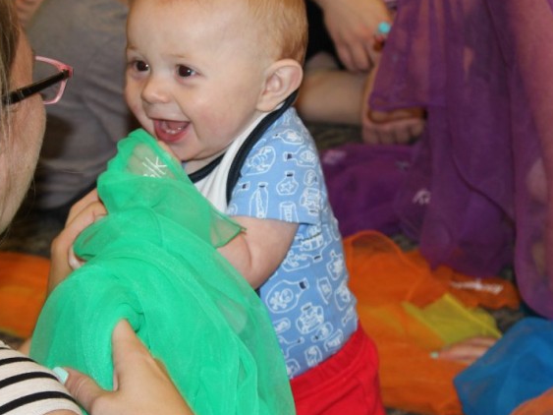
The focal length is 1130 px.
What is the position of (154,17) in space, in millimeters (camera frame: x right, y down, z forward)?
(-133, -207, 1220)

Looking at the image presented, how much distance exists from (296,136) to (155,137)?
0.16 m

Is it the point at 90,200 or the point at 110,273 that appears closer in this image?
the point at 110,273

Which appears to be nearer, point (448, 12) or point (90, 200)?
point (90, 200)

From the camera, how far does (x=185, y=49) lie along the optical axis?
121 cm

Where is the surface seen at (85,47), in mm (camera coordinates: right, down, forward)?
(-358, -301, 2100)

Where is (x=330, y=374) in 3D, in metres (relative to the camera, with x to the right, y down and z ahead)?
(0.07, 0.20, 1.39)

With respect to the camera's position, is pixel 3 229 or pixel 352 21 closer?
pixel 3 229

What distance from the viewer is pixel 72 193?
2219 millimetres

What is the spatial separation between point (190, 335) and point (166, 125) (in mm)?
277

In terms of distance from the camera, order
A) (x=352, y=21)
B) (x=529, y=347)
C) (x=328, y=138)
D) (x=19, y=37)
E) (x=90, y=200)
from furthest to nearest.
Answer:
(x=328, y=138)
(x=352, y=21)
(x=529, y=347)
(x=90, y=200)
(x=19, y=37)

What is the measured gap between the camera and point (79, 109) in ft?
7.11

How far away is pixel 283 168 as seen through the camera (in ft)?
4.11

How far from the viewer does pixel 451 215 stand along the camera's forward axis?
2039mm

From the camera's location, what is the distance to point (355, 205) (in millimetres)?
2214

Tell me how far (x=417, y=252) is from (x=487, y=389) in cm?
40

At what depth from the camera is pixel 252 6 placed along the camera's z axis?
1.22 m

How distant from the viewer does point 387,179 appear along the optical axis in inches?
88.0

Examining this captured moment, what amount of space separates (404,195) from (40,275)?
0.71 metres

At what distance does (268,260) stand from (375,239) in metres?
0.88

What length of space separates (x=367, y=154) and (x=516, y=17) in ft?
2.20

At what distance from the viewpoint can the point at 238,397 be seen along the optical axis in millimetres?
1093

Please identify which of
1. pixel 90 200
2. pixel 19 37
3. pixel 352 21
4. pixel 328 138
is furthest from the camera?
pixel 328 138
